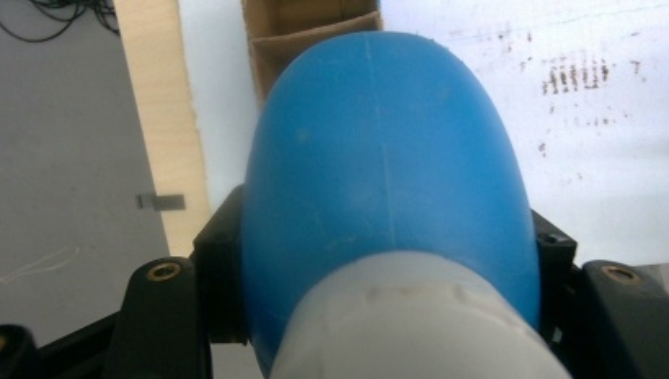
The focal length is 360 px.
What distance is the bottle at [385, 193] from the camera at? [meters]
Somewhere near 0.069 m.
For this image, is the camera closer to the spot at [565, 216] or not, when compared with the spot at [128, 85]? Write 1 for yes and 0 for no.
1
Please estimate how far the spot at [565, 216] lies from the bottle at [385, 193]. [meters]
~0.458 m
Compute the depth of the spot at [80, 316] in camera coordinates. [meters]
1.257 m from the camera.
